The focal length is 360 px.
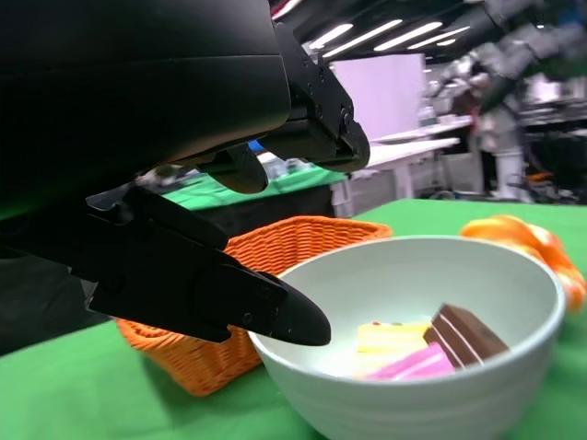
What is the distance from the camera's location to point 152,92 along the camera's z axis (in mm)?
74

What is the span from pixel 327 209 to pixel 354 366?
92.9cm

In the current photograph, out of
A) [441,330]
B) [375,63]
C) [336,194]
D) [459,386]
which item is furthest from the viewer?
[375,63]

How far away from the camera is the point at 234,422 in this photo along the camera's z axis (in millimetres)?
295

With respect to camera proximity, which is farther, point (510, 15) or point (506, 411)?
point (510, 15)

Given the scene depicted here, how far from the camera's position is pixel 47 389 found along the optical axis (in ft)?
1.275

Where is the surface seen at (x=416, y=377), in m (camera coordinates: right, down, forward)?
(0.075, 0.097, 0.217)

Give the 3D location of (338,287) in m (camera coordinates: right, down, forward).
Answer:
(0.044, 0.066, 0.350)

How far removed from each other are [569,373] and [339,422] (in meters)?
0.200

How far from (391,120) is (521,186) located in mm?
2193

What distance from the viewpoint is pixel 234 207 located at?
1034 millimetres

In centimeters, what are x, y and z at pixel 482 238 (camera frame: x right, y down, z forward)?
(18.2, 1.8, 34.2)

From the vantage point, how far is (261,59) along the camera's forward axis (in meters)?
0.092

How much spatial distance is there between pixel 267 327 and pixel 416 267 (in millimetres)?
239

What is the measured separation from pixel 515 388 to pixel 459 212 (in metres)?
0.549

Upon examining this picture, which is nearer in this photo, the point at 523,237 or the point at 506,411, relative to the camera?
the point at 506,411

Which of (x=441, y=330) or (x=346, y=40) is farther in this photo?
(x=346, y=40)

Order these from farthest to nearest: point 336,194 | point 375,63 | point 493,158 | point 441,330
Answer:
point 375,63
point 493,158
point 336,194
point 441,330

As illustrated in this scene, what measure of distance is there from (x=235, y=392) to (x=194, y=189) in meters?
0.926

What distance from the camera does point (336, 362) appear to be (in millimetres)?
316

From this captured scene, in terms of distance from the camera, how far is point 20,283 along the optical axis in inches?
30.58

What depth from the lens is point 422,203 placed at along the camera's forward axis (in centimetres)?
76.8

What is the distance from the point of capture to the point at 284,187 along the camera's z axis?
1105mm
